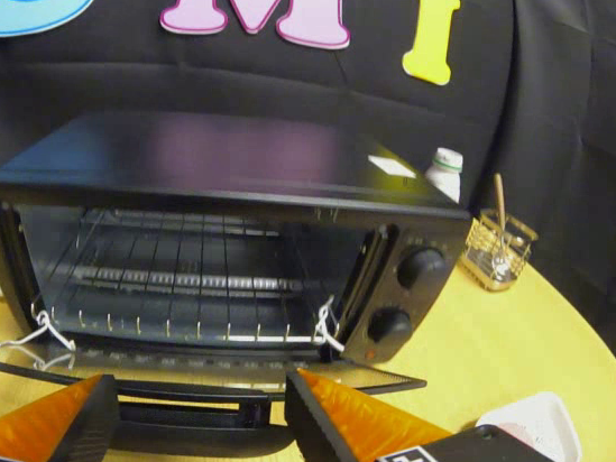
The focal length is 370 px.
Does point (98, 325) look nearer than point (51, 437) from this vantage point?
No

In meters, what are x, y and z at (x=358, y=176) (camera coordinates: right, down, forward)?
(0.038, -0.044, 0.261)

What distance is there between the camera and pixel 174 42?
0.507 m

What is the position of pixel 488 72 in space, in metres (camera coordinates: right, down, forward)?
(0.521, -0.464, 0.813)

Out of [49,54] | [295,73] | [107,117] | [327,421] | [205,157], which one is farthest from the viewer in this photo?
[295,73]

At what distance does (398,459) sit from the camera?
0.073 m

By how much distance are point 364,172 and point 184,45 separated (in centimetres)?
45.8

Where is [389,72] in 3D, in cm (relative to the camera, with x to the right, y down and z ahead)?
(19.4, -37.3, 70.1)

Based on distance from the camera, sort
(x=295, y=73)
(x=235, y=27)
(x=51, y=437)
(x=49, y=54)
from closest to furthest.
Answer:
(x=51, y=437), (x=49, y=54), (x=235, y=27), (x=295, y=73)

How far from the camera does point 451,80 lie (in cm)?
77.6

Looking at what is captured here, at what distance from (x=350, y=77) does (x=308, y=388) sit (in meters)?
0.687

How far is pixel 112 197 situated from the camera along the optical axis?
17.4 cm

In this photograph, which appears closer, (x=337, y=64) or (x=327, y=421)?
(x=327, y=421)

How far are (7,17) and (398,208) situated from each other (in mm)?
656

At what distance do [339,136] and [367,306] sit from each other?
0.199 m

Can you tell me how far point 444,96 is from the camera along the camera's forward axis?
2.598 ft

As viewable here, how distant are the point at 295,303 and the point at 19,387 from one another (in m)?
0.263

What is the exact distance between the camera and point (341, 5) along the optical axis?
58.5 centimetres

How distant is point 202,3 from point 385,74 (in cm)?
39.6

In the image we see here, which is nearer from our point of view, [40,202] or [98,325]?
[40,202]

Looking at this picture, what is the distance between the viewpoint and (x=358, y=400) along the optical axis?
120 mm

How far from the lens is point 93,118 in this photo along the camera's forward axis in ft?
0.989

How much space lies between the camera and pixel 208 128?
314 mm
